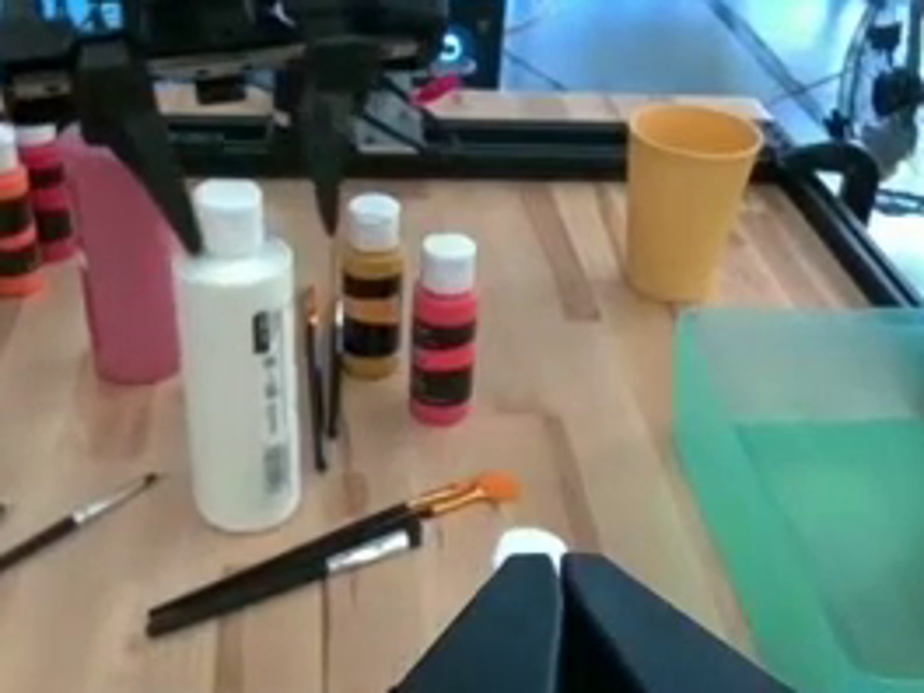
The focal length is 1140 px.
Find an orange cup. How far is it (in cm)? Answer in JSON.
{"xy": [698, 145], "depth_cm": 70.3}
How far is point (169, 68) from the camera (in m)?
0.458
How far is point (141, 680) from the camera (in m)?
0.453
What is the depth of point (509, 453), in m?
0.588
